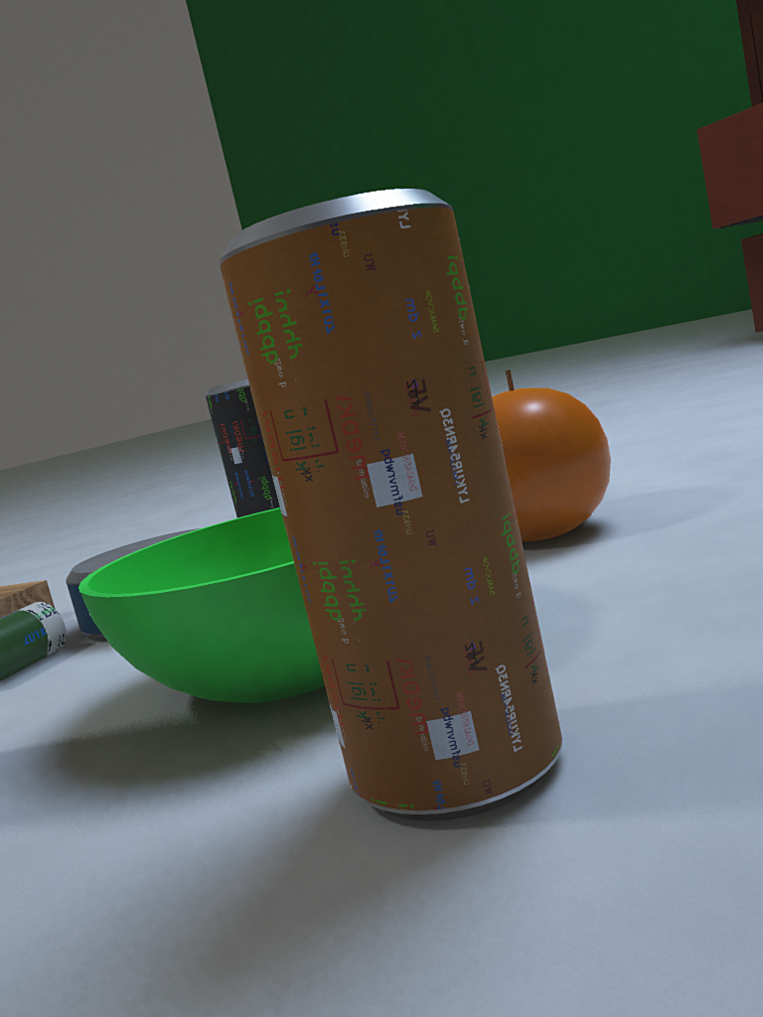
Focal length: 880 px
From this vantage point, how far off is the can at (395, 500)?
around 7.0 inches
Camera distance of the battery at (29, 637)?
around 15.9 inches
What distance is the spot at pixel (343, 384) from the camera at?
around 6.9 inches
